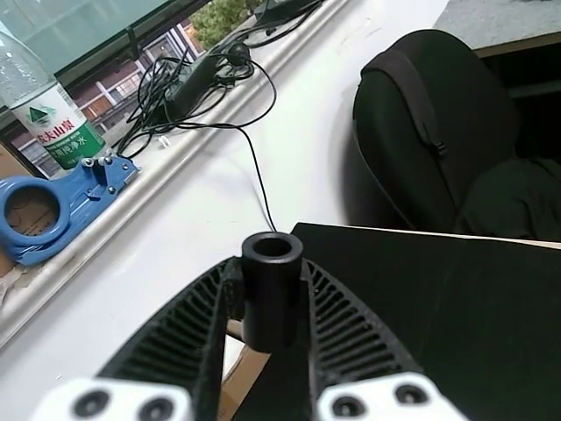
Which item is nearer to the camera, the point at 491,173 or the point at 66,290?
the point at 66,290

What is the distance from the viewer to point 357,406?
0.239 feet

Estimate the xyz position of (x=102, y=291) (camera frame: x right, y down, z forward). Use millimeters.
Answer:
(-232, 100, 490)

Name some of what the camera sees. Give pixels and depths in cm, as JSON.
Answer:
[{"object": "black sleeve", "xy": [273, 303], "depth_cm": 12.6}]

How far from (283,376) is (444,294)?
0.756 feet

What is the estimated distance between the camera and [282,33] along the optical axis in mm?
691

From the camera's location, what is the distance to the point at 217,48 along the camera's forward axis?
0.675 metres

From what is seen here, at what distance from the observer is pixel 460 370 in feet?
1.387

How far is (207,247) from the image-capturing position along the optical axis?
60.8 cm

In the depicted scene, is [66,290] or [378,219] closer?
[66,290]

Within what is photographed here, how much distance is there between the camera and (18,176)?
1.347 feet

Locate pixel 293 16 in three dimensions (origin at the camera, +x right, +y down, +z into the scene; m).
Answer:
(0.005, -0.365, 0.744)

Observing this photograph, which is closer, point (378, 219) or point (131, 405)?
point (131, 405)

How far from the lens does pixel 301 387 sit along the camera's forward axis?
485 mm

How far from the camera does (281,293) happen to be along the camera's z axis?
4.89 inches

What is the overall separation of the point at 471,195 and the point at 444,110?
17.7 cm

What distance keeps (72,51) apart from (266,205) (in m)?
0.457

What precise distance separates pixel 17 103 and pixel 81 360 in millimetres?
306
